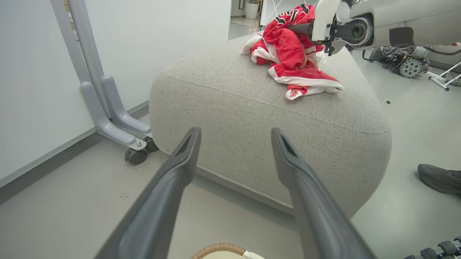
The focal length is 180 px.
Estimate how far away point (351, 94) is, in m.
0.356
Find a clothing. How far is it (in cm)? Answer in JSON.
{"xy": [295, 61], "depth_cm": 34.7}
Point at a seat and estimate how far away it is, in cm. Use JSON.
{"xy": [259, 122], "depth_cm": 33.7}
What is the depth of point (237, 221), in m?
0.475
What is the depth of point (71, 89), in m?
0.500
